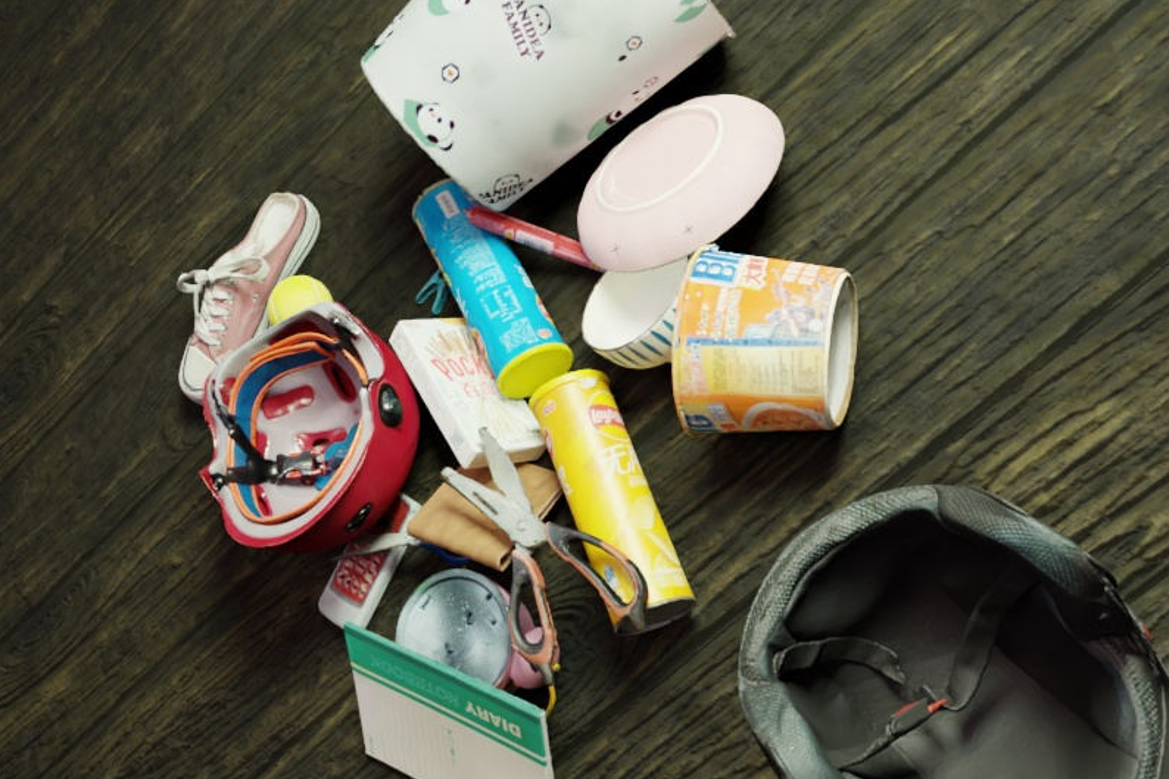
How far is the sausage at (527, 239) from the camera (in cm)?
120.3
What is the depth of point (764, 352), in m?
0.977
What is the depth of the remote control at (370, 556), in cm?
125.3
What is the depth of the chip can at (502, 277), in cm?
122.6
